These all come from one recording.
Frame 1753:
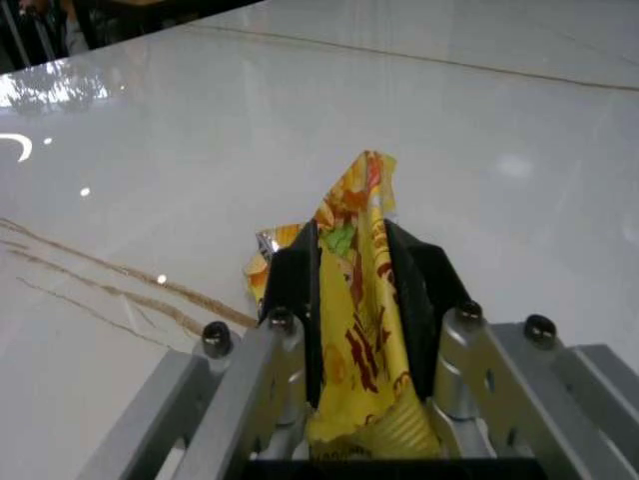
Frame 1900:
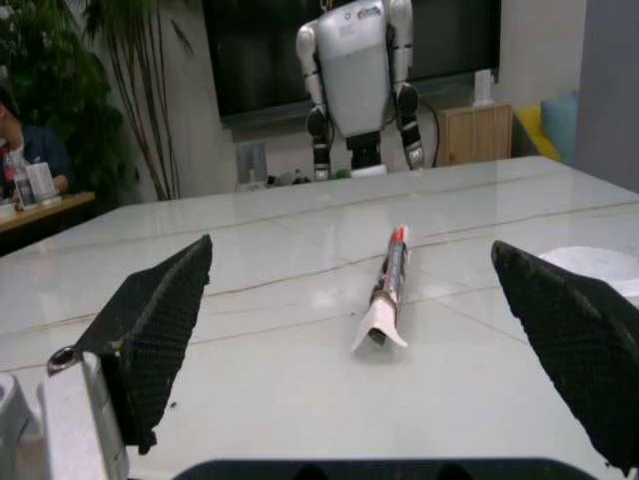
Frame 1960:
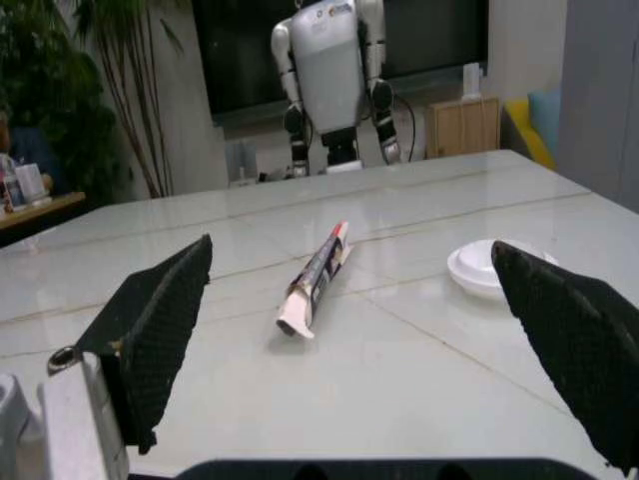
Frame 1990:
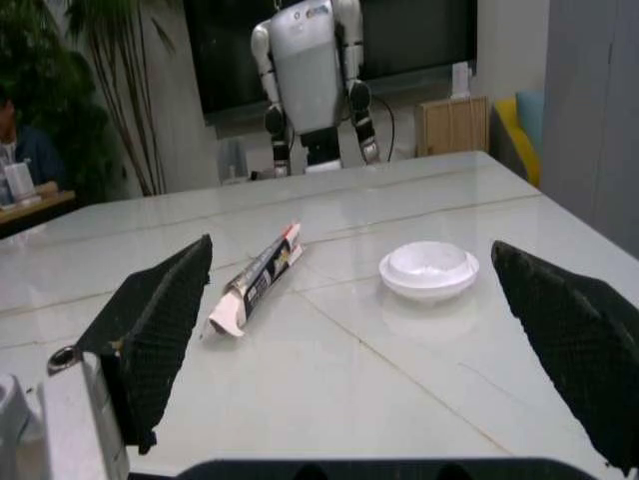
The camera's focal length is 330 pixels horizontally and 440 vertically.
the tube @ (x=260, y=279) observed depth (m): 0.356
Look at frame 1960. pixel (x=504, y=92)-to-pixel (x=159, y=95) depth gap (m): 0.544
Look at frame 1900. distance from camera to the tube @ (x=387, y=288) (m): 0.304
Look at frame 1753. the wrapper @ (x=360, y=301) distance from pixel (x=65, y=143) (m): 0.301
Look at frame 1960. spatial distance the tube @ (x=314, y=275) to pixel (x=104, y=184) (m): 2.908
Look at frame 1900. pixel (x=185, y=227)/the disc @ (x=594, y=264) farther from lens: pixel (x=185, y=227)
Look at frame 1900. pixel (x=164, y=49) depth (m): 2.544
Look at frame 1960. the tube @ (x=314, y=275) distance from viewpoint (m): 0.335
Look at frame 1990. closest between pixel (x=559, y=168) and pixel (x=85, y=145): pixel (x=559, y=168)
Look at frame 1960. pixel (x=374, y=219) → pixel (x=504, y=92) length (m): 2.045
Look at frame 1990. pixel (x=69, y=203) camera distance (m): 1.818
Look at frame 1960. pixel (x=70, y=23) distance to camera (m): 2.283
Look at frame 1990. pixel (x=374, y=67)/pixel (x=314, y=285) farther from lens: pixel (x=374, y=67)
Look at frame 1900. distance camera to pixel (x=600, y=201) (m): 0.502
